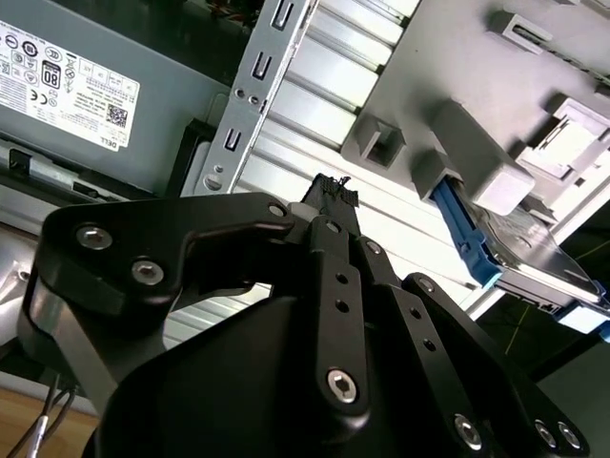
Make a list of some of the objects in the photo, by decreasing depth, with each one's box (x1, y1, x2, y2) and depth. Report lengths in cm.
- gray plastic panel: [342, 0, 610, 186]; 30.5 cm
- blue drive bracket: [431, 178, 502, 290]; 26.2 cm
- blue drive bracket: [554, 281, 610, 343]; 25.2 cm
- hard drive: [451, 180, 609, 315]; 24.5 cm
- gray plastic panel: [0, 0, 229, 193]; 18.6 cm

